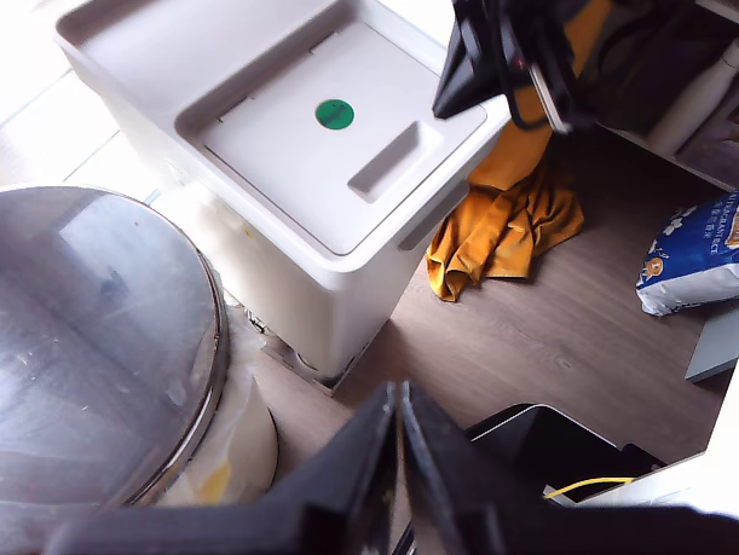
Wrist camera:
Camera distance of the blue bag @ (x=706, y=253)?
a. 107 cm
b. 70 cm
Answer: a
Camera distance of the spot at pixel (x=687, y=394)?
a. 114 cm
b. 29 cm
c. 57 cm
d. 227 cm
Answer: a
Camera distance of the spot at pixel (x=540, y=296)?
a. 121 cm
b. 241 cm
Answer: a
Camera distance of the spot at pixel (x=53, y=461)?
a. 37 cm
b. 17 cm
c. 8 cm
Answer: a
